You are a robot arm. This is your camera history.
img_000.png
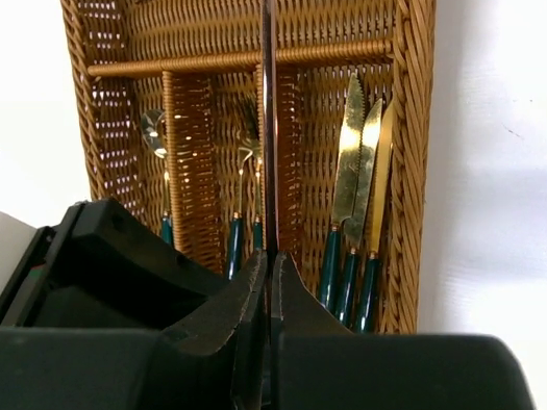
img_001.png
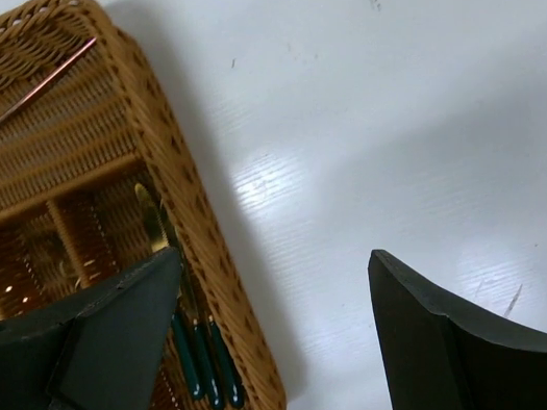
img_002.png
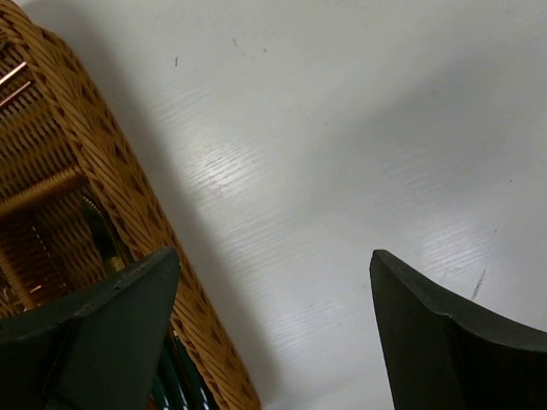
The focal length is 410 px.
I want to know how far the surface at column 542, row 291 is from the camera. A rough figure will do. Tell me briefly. 0.32 m from the camera.
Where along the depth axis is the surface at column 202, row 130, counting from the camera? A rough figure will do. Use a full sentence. The camera is 0.31 m from the surface at column 202, row 130.
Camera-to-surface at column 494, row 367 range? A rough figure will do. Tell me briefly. 0.06 m from the camera.
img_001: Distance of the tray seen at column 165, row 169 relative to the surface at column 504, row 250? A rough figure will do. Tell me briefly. Straight line: 0.26 m.
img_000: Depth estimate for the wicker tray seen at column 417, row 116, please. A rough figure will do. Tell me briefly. 0.22 m or so.
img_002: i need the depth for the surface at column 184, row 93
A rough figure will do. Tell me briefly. About 0.31 m.
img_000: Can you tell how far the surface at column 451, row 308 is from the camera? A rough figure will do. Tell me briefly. About 0.30 m from the camera.
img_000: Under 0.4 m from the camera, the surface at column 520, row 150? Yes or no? Yes.
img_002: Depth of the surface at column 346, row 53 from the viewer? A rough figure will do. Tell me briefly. About 0.29 m from the camera.
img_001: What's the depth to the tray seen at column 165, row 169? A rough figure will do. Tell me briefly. Looks like 0.28 m.
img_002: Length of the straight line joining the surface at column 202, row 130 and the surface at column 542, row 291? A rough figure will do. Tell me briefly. About 0.30 m, straight-line.
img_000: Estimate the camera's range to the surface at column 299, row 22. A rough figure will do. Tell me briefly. About 0.30 m.
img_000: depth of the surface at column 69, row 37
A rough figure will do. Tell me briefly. 0.35 m or so.
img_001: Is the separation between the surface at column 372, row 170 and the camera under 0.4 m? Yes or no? Yes.
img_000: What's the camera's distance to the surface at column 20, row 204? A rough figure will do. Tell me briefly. Roughly 0.56 m.
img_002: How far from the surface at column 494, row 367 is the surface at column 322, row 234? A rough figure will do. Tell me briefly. Estimated: 0.26 m.
